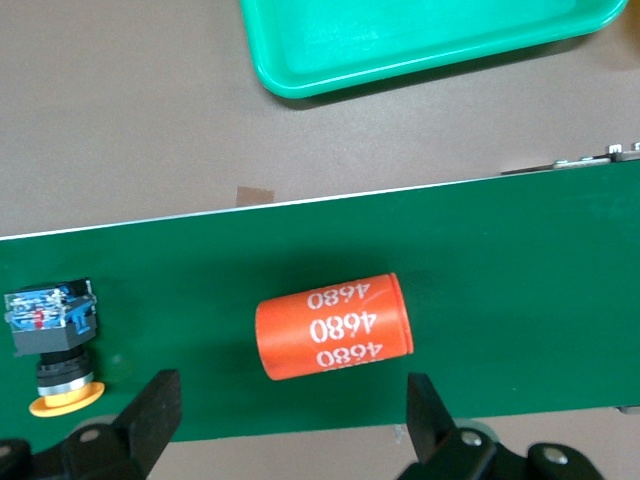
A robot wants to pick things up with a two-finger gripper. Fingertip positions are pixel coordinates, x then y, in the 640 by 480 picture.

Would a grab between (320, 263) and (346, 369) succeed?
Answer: Yes

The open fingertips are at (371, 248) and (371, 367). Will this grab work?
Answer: Yes

